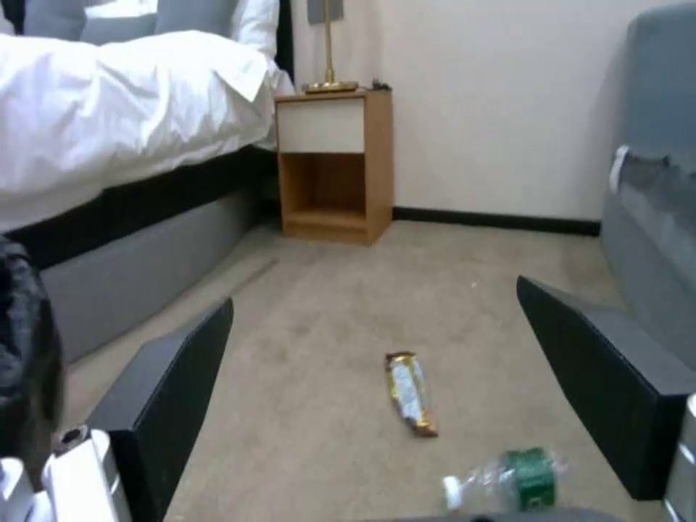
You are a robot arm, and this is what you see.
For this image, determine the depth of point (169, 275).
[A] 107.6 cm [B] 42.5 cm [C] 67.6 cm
A
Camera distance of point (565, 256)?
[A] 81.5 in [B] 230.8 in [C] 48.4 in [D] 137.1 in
C
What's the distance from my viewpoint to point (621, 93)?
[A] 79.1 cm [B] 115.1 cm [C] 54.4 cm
B
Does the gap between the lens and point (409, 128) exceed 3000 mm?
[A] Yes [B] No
B
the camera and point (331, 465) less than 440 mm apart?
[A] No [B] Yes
A
